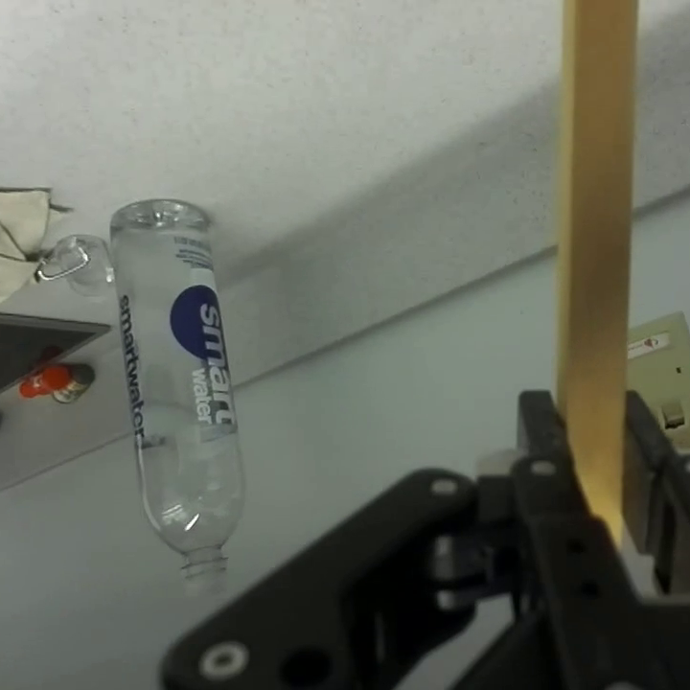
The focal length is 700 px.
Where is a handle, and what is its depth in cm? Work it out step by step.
Location: (597, 239)
Edge pixels: (556, 272), (629, 274)
Apparent size = sqrt((629 - 556)^2 + (274 - 272)^2) = 73 px
Actual size: about 1.5 cm
Distance = focal length * actual size / apparent size = 700 * 1.5 / 73 = 14.4 cm
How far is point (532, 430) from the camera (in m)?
0.15
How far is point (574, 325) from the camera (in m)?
0.14
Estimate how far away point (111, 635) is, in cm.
86.1
